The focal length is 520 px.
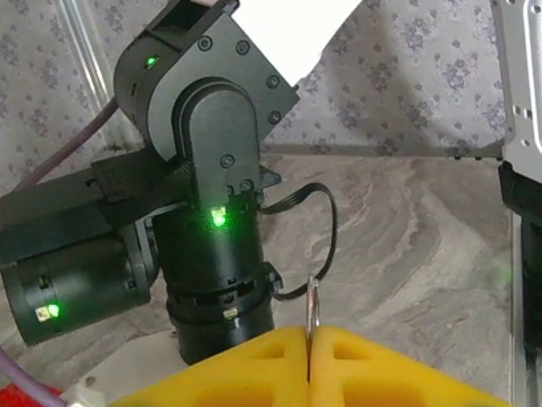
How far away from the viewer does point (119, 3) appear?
35.10 inches

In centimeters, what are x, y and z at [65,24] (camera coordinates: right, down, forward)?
(-36.5, -31.9, 92.0)

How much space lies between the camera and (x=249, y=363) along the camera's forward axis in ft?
0.257

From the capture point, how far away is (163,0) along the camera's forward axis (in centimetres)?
85.9

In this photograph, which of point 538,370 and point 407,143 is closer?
point 538,370

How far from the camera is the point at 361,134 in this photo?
859 mm

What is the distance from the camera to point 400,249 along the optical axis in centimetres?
59.2

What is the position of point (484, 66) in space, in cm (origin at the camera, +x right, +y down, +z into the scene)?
(30.7, -19.6, 71.9)

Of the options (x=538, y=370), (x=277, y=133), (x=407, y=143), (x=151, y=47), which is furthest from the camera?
(x=277, y=133)

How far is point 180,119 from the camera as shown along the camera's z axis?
0.217 meters

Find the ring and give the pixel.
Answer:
[310,308]

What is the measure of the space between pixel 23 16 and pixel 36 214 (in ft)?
2.477

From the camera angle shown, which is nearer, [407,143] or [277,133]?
[407,143]

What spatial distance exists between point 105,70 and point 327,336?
986 millimetres

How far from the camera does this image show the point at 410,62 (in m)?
0.758

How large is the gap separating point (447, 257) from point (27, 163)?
687 mm

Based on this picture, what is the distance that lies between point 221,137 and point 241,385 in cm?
16.1

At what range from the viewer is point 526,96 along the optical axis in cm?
36.7
